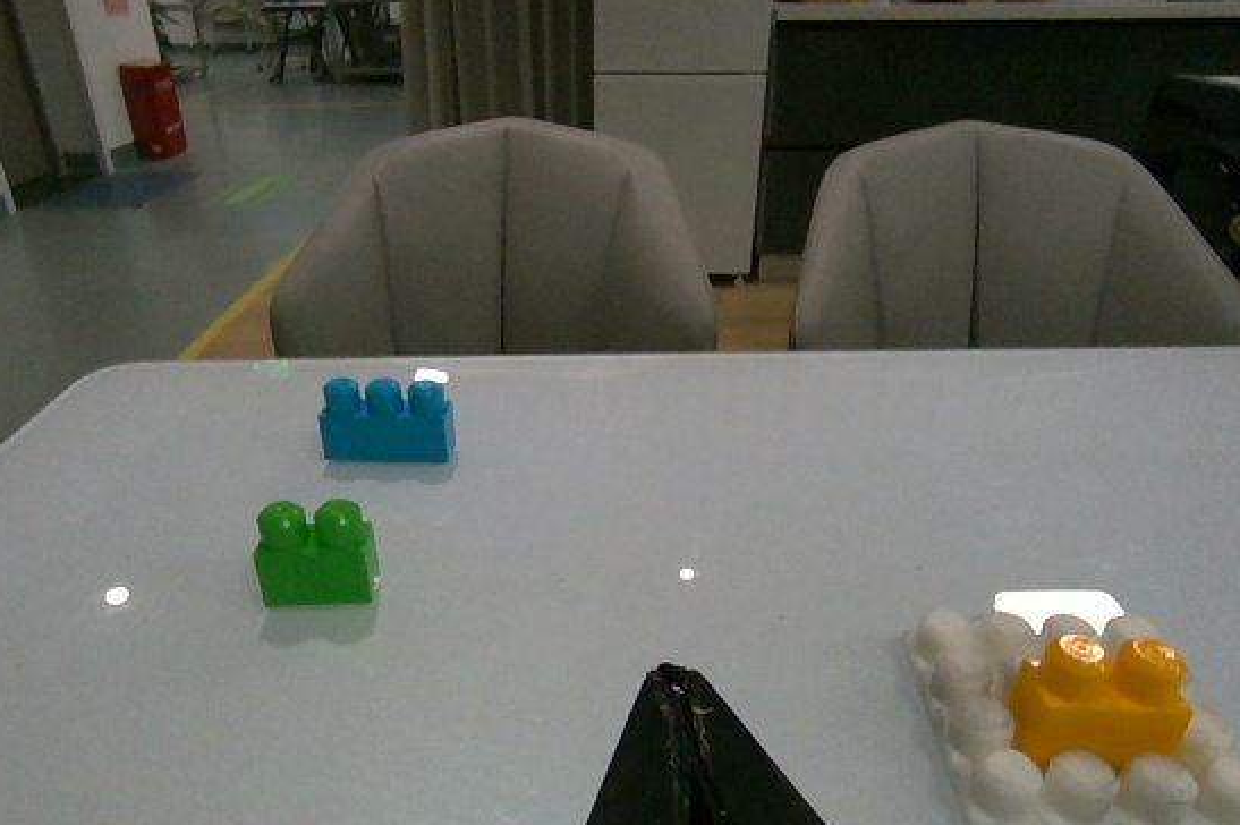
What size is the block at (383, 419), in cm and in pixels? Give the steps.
Physical size ≈ 9.6 cm
Edges: (320, 417), (451, 423)
Apparent size = √((451 − 320)² + (423 − 417)²) = 131 px
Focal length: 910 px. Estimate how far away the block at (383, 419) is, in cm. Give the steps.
Depth = focal length × physical size / apparent size = 910 × 9.6 / 131 = 66.7 cm
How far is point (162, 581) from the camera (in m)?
0.557
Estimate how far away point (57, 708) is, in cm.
46.4
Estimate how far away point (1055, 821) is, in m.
0.382
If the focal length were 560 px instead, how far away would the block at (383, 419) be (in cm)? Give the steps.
Depth = focal length × physical size / apparent size = 560 × 9.6 / 131 = 41.0 cm
